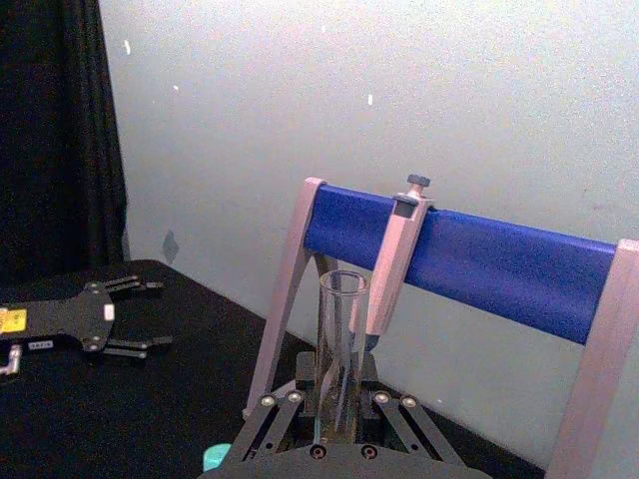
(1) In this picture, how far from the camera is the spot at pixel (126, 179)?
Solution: ~93.2 cm
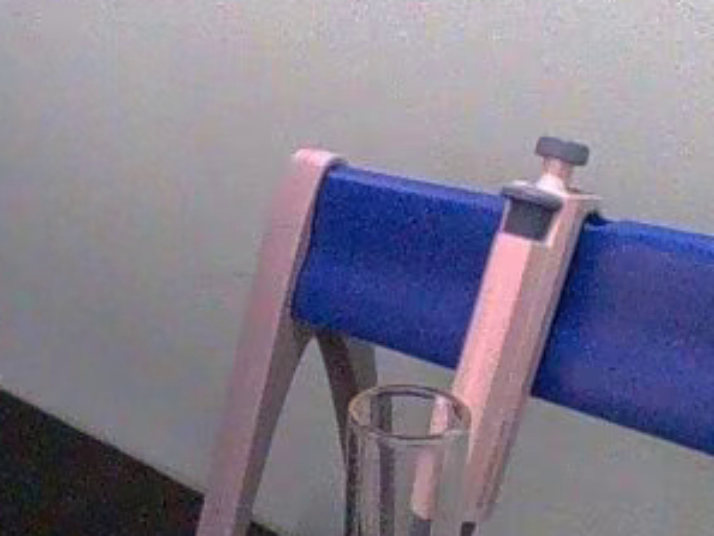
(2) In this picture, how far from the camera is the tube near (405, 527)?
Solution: ~12.8 cm
